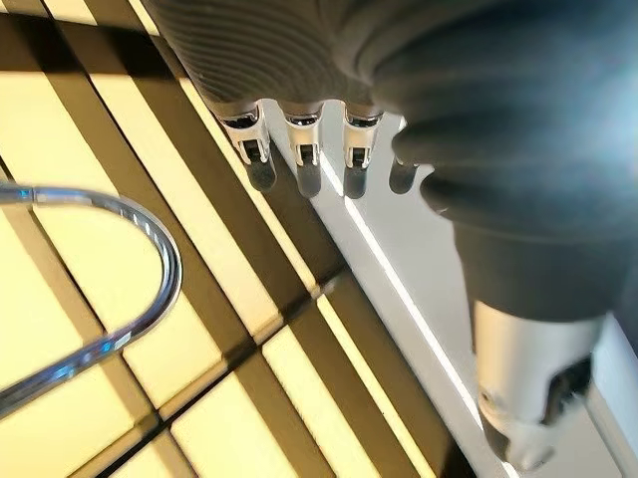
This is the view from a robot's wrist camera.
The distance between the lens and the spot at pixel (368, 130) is 14.4 cm.
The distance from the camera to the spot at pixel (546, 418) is 8.5 cm.
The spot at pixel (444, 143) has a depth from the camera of 6.3 cm.
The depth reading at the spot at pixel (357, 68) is 6.9 cm.
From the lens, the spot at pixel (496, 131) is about 5.7 cm away.
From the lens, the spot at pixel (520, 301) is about 7.1 cm away.
